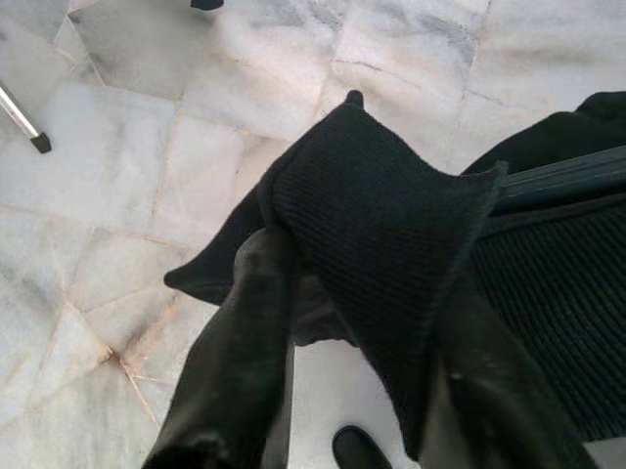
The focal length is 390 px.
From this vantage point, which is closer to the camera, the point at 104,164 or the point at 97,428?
the point at 97,428

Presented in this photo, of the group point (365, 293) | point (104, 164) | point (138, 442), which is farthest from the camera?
point (104, 164)

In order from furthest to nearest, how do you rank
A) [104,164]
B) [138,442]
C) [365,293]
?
1. [104,164]
2. [138,442]
3. [365,293]

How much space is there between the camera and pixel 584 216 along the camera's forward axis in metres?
0.10

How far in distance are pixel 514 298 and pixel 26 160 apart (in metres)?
0.95

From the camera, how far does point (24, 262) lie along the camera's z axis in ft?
2.45

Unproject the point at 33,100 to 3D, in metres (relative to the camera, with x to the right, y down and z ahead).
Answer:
(-0.581, -0.288, 0.825)

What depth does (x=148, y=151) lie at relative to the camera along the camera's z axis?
786mm

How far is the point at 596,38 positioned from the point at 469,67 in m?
0.28

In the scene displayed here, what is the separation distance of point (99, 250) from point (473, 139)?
759 millimetres

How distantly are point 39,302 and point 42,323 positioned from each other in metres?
0.04

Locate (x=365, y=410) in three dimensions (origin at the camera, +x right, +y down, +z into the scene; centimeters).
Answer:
(9.0, 28.8, 65.2)

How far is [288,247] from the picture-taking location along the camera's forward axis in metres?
0.08

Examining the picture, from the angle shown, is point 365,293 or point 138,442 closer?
point 365,293

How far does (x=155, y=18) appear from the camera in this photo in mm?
860

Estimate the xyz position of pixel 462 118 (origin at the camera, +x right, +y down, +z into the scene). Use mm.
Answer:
(304, -238, 791)

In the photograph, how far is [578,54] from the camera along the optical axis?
0.82 m

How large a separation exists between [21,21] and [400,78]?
83.6cm

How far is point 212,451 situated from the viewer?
68 millimetres

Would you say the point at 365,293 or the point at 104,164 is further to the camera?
the point at 104,164

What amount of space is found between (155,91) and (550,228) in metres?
0.86

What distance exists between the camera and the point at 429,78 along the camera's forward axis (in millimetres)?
812

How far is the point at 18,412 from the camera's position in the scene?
0.69 meters
